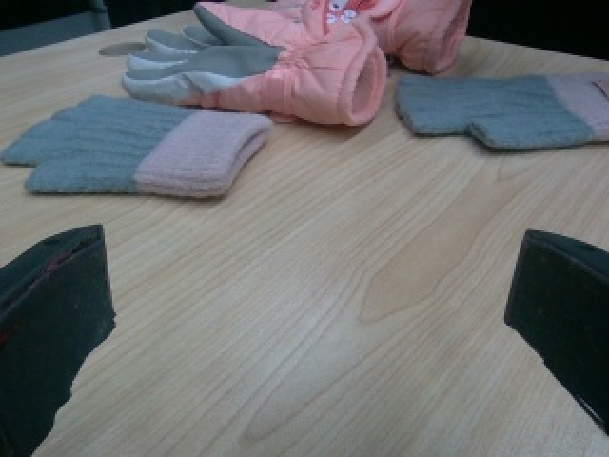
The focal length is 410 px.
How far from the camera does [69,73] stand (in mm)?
369

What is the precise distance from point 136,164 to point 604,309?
0.212 m

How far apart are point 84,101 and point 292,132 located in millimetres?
158

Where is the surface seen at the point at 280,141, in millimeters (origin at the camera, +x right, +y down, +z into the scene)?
(-16, -56, 265)

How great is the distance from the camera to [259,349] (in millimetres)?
147

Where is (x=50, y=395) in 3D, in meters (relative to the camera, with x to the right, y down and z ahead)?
(-0.045, 0.029, 0.068)

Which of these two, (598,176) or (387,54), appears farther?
(387,54)

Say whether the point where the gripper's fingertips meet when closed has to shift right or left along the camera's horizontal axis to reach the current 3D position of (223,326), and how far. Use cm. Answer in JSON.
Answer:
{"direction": "left", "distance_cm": 3.1}

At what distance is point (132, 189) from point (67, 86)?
19.7 cm

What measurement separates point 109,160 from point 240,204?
83mm

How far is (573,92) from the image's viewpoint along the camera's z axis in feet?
0.925

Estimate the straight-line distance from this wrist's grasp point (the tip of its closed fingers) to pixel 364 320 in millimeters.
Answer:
56

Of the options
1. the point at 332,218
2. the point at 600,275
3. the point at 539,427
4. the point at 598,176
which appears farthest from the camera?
the point at 598,176

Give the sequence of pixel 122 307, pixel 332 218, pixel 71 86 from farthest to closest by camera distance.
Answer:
pixel 71 86, pixel 332 218, pixel 122 307

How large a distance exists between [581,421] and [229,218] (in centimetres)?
15.5

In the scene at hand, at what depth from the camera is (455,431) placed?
0.418ft

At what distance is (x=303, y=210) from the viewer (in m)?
0.209

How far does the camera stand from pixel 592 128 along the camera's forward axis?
0.255 metres

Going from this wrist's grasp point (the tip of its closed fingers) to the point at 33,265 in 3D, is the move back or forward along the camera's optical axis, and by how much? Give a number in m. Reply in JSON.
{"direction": "back", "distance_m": 0.045}

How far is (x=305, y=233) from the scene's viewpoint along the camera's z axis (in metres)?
0.197

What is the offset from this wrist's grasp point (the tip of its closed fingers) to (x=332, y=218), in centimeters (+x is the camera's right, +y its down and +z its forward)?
(1.3, -1.3, 9.1)

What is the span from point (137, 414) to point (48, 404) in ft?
0.217

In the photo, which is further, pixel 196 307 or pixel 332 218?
pixel 332 218

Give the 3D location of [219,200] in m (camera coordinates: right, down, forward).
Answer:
(-0.045, -0.014, 0.215)

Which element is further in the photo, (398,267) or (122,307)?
(398,267)

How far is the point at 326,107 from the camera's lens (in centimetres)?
25.3

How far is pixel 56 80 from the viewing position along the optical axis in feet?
1.155
